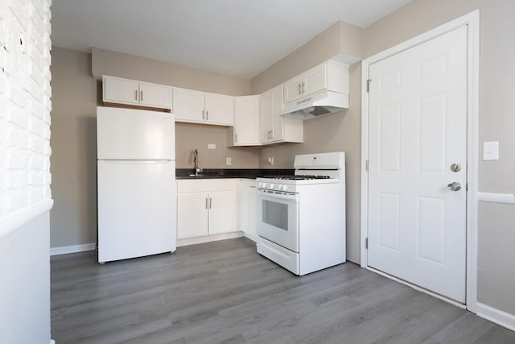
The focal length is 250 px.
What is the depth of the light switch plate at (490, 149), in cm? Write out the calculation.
Endpoints: (491, 141), (491, 160)
Physical span: about 13.2 cm
Span in the image = 160 - 141 = 19 px
Depth = focal length * physical span / span in the image = 250 * 13.2 / 19 = 173.7 cm
